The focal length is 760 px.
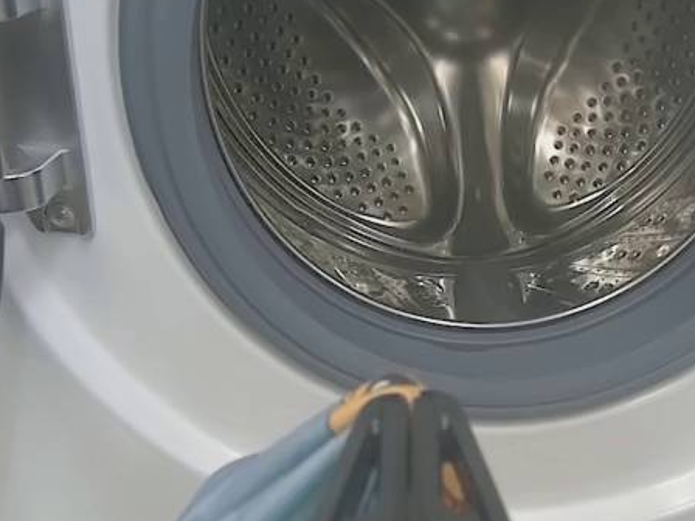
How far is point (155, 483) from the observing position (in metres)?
0.405

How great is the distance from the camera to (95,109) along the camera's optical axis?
0.329 m

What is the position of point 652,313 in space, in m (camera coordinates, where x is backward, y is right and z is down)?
(-0.391, 0.162, 0.029)

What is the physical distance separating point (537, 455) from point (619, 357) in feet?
0.246

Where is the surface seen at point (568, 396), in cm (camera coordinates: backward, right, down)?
(-38.8, 11.5, 7.2)

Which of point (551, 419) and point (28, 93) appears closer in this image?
point (28, 93)

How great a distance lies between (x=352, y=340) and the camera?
15.46 inches

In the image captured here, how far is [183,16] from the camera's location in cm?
30.8

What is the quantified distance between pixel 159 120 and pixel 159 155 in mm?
16

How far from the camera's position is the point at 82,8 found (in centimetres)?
30.9

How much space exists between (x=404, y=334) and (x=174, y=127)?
17.5 cm

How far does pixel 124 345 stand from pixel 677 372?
28.3 centimetres

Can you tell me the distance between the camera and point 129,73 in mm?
320

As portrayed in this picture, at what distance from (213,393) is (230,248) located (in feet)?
0.279

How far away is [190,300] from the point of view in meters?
0.375

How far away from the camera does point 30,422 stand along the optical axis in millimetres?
388

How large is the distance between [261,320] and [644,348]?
0.194 meters

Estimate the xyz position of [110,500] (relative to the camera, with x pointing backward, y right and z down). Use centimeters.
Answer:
(-41.1, -12.5, 12.8)

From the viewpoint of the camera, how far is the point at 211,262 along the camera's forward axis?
36.4 cm
